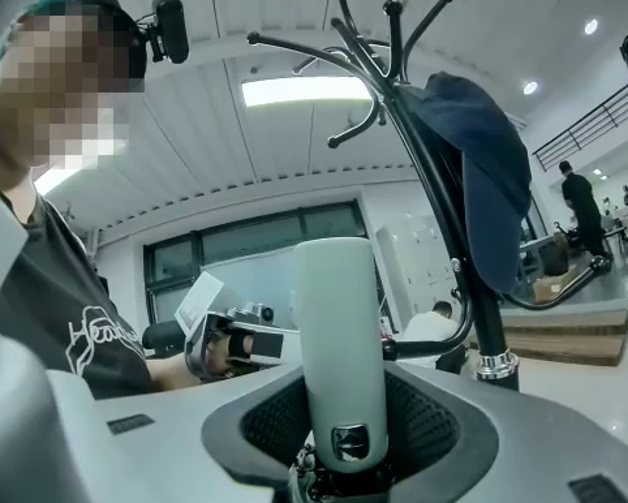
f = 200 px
the surface at (236, 253) depth from viewpoint = 3.0 metres.
the surface at (288, 227) z-depth = 3.2 metres.
range to the surface at (431, 289) = 2.1 metres.
the dark jacket @ (480, 183) to the surface at (332, 216) straight line = 3.2 metres.
